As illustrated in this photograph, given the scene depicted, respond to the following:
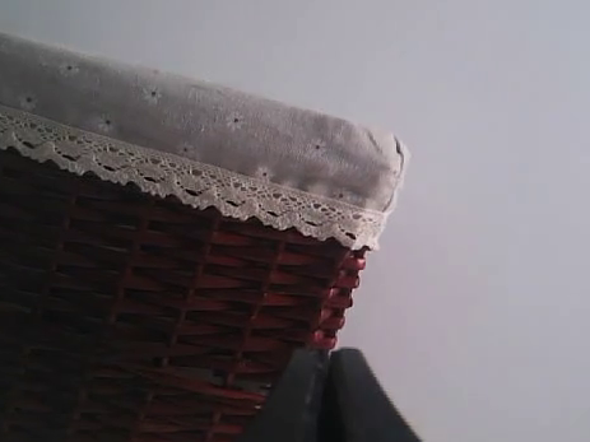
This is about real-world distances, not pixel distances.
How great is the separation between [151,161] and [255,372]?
0.474 ft

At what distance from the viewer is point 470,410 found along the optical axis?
26.82 inches

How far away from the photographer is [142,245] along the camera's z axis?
1.269ft

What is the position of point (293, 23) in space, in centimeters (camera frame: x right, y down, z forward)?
(-0.1, -19.8, 63.3)

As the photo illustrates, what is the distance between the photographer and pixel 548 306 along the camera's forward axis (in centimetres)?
65.8

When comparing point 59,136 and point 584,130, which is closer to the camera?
point 59,136

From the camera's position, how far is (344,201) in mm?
370

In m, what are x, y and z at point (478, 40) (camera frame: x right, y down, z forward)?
(0.184, -0.182, 0.625)

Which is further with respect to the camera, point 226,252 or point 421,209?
point 421,209

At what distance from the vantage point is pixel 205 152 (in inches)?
14.61

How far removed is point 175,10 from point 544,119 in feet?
1.27

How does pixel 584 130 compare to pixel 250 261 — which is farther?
pixel 584 130

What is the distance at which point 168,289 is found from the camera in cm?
38.8

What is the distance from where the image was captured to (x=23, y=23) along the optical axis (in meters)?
0.64

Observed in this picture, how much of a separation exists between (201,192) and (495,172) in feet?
1.23

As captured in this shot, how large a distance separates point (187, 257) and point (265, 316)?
60mm

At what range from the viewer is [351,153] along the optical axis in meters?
0.36

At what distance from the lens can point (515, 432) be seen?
2.233ft

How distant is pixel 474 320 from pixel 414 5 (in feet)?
1.09

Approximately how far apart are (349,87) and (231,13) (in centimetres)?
13.9

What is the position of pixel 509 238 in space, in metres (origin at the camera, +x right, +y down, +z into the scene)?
(0.224, 0.019, 0.651)
